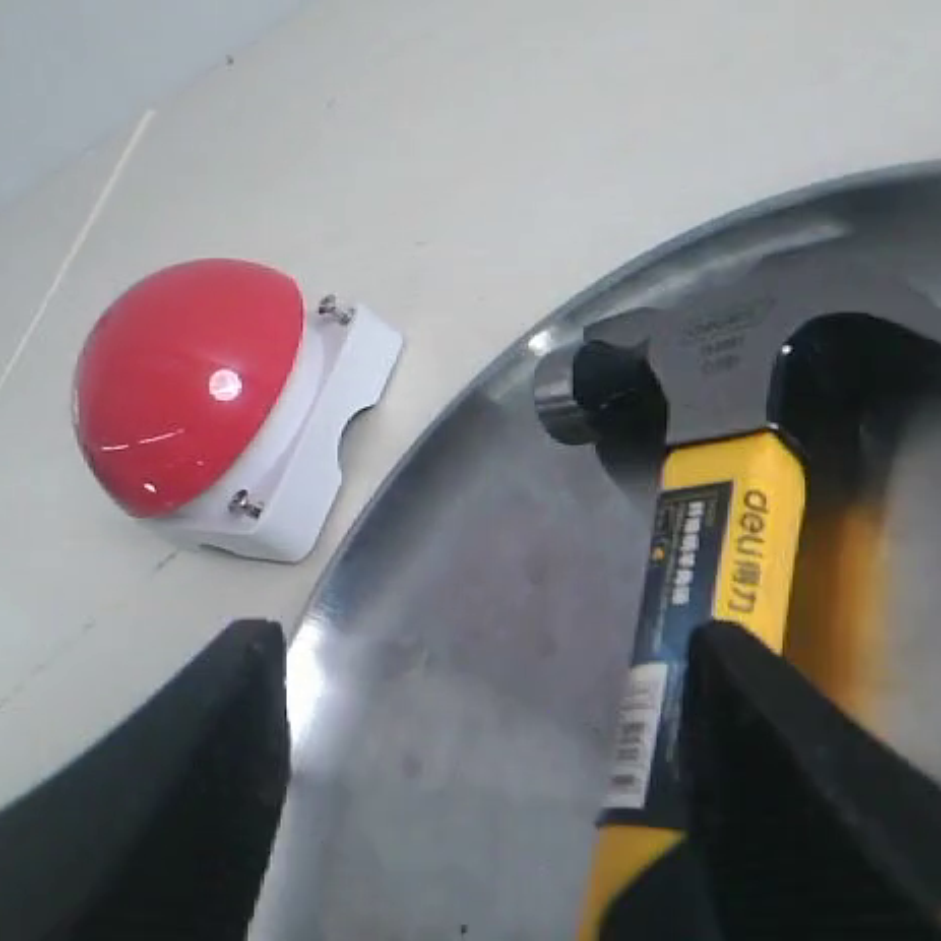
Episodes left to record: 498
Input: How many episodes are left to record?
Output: There are 498 episodes left to record.
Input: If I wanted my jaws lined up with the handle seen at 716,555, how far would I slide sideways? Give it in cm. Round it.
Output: right by 4
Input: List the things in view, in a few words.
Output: Hammer, metal tray, red domed button, gripper fingers
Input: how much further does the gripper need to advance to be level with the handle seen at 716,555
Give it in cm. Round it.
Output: 4
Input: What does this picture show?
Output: A robot's dark gripper fingers are over a round metal tray holding a yellow and black hammer, with a red domed button on a white base beside it on a pale surface.
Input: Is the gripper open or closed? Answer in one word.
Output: Open
